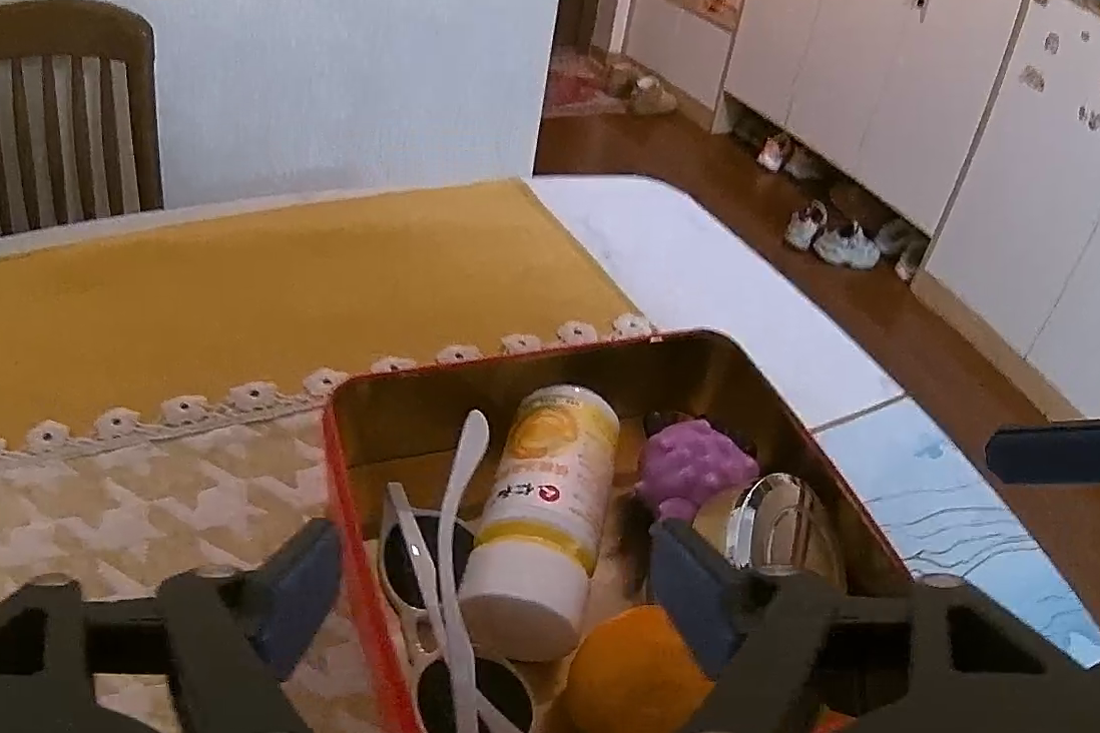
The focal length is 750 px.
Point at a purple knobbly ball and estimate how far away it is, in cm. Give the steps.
Position in the image: (692, 463)
Opposite edges: (639, 498), (732, 440)
Size in the image = √((732 − 639)² + (498 − 440)²) = 110 px
Real size ≈ 4.4 cm
Depth = focal length × real size / size in the image = 750 × 4.4 / 110 = 30.0 cm
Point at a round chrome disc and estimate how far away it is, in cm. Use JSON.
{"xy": [776, 523], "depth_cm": 25.5}
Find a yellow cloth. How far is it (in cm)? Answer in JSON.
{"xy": [104, 308], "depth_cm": 38.4}
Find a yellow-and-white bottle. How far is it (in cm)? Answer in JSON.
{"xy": [546, 499], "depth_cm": 26.1}
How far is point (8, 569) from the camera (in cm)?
25.7
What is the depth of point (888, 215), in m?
2.06
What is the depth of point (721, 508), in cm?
25.5
